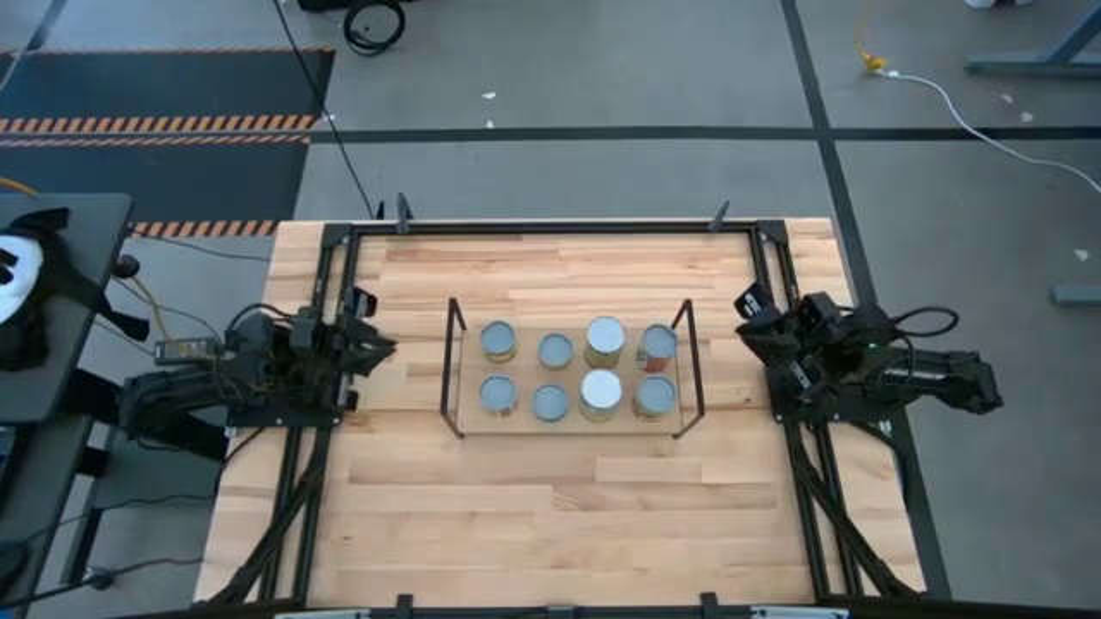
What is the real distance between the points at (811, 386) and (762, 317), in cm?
11.3
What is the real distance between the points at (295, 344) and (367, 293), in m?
0.137
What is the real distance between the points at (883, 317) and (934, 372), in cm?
16.7
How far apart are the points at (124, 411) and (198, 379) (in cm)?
14.8
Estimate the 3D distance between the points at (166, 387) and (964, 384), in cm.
124.2
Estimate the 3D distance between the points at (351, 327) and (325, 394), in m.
0.101
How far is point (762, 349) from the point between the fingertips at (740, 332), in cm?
4.4
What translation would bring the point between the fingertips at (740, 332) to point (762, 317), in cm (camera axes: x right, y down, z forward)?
4.3, -2.1, 3.1
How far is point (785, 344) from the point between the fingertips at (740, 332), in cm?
6.4
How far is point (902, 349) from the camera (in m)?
0.862
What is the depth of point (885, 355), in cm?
85.9
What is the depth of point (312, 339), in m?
0.757
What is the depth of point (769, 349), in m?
0.769
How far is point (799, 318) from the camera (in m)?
0.789
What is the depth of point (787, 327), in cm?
80.2
